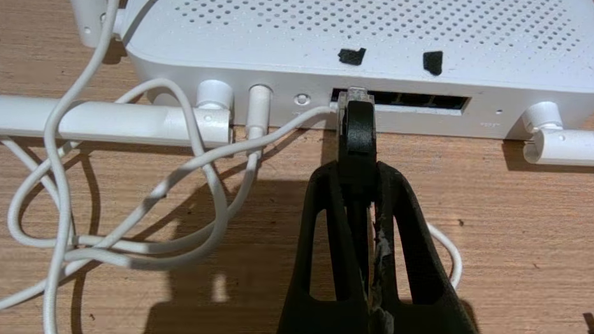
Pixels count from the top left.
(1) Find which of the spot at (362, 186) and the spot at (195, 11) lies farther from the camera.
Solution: The spot at (195, 11).
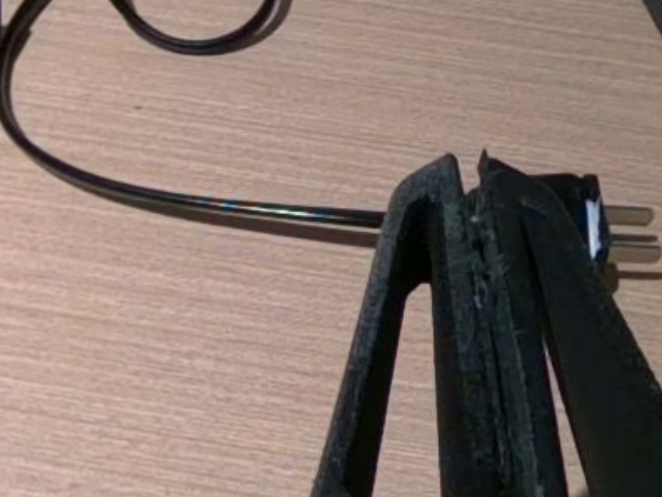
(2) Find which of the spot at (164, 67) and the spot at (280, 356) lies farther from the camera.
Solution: The spot at (164, 67).
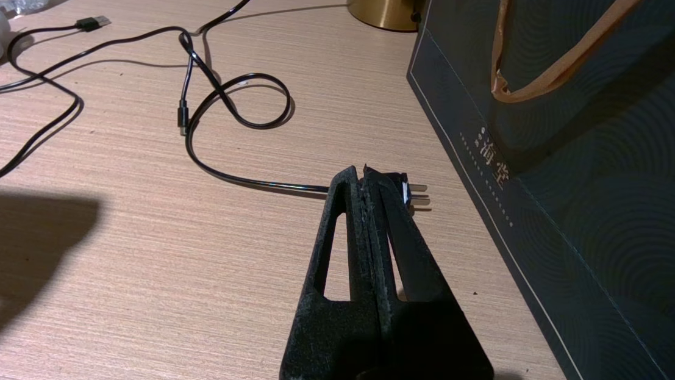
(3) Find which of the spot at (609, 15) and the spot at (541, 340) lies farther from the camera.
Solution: The spot at (541, 340).
